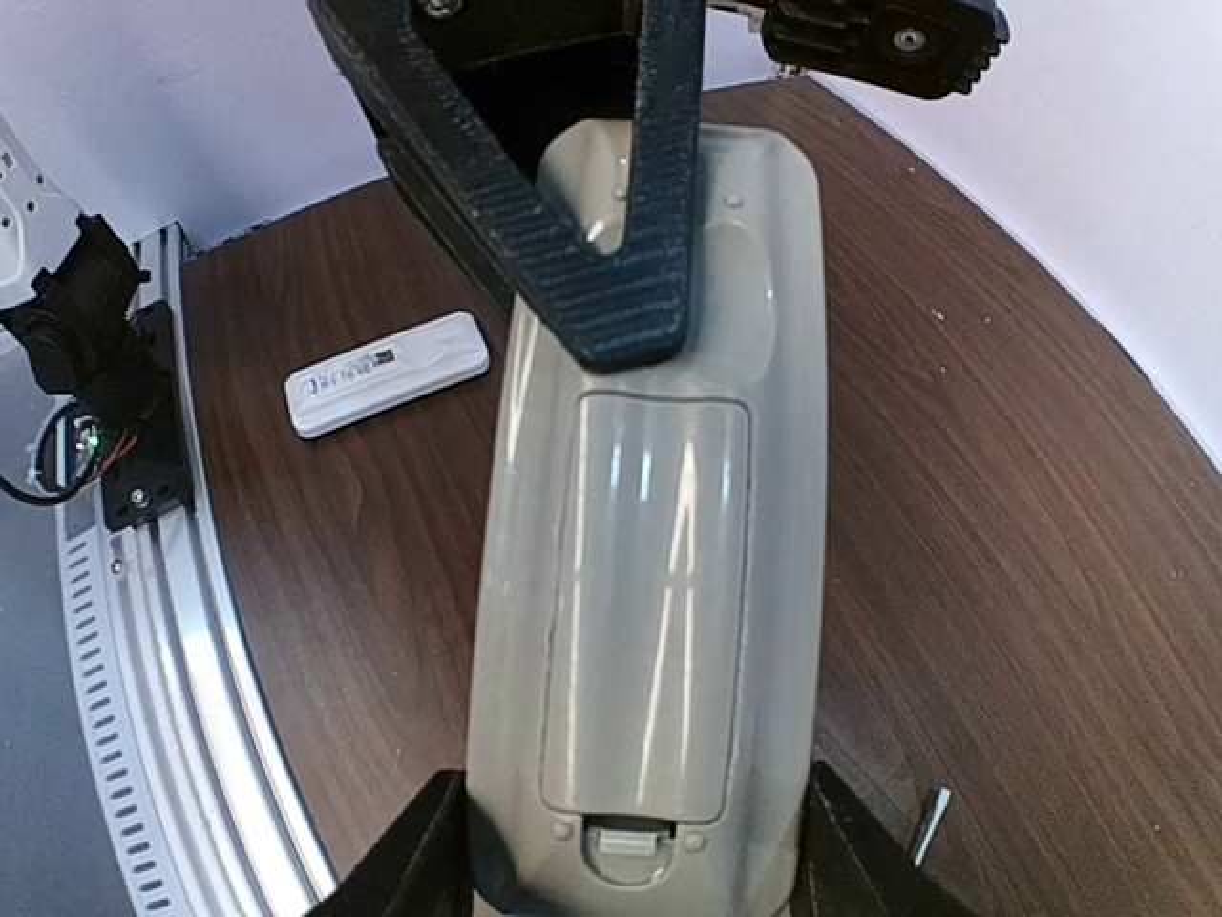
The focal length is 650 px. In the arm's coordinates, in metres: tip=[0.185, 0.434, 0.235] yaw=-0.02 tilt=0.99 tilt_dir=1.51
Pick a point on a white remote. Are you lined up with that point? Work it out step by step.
White remote: at (440, 354)
Where the gripper would land, going straight down: (630, 801)
Error right in the image ≈ -0.104 m
Error up in the image ≈ 0.263 m
Image right, in the arm's axes = (cos(yaw), sin(yaw)) = (cos(-0.02), sin(-0.02)) = (1.000, -0.020)
Image up, in the arm's axes = (-sin(yaw), cos(yaw)) = (0.020, 1.000)
Move = error right × image right + error up × image up = -0.104 × (1.000, -0.020) + 0.263 × (0.020, 1.000) = (-0.099, 0.265) m
Goal = tip + move = (0.185, 0.434) + (-0.099, 0.265) = (0.086, 0.699) m
Distance to move = √((-0.099)² + 0.265²) = 0.283 m
Lined up (within 0.02 m)? 0.283 ≥ 0.02, so no
